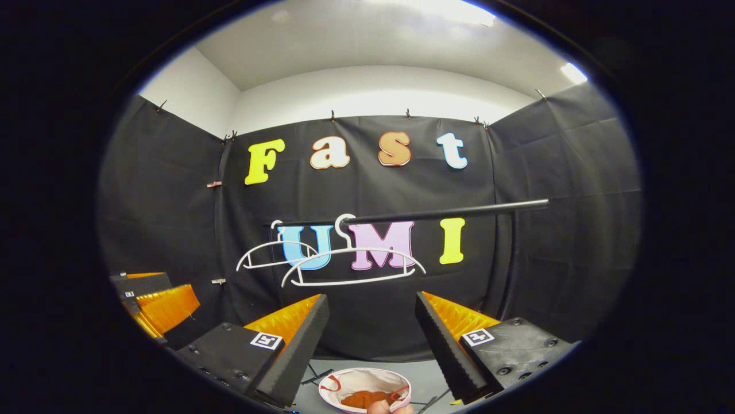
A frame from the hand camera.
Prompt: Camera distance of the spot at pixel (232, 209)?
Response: 893 mm

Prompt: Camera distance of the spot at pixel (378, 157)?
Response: 1033 mm

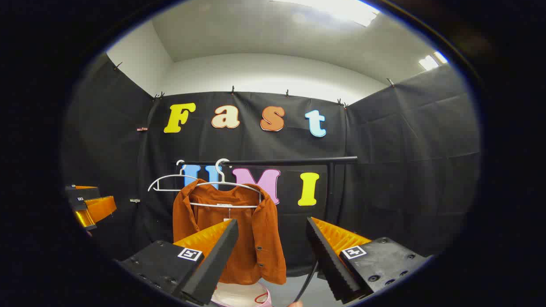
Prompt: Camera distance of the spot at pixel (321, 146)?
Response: 1158 mm

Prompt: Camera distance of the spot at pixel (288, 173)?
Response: 1020 mm

